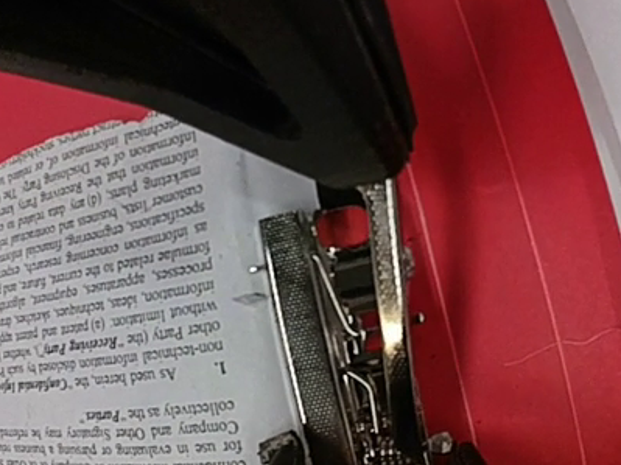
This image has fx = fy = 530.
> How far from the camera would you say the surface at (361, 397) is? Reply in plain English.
Close to 9.1 cm.
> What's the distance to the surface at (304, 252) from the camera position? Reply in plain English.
The surface at (304, 252) sits about 9.7 cm away.
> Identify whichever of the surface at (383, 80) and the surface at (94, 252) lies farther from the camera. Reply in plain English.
The surface at (94, 252) is deeper.
